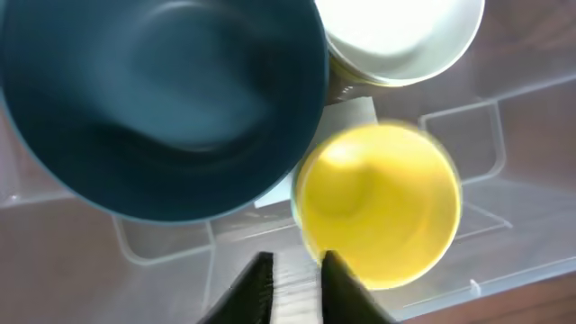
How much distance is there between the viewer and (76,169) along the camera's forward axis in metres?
0.158

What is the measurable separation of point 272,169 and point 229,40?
0.342 ft

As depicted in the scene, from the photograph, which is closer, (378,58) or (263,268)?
(263,268)

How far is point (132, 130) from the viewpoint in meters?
0.207

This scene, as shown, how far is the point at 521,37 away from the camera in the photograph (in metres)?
0.274

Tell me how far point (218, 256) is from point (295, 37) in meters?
0.190

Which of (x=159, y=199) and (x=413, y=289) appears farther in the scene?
(x=413, y=289)

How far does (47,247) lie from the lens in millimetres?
243

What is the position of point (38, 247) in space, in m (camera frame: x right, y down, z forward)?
(-0.211, 0.071, 0.243)

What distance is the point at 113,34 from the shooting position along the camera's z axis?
192 millimetres

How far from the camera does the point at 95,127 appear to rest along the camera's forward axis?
0.188m

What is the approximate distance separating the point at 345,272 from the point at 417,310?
0.258 meters

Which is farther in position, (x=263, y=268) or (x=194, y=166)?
(x=194, y=166)

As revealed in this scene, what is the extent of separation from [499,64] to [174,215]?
310 millimetres

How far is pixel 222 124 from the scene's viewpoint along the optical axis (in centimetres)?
21.9

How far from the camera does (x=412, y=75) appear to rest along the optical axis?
20.9 centimetres

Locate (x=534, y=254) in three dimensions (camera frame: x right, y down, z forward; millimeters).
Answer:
(244, 92, 289)

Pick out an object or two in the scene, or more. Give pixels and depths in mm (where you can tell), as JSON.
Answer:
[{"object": "yellow bowl", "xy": [382, 202]}, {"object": "white bowl", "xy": [401, 36], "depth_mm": 240}, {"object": "dark teal bowl", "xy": [152, 99], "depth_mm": 211}]
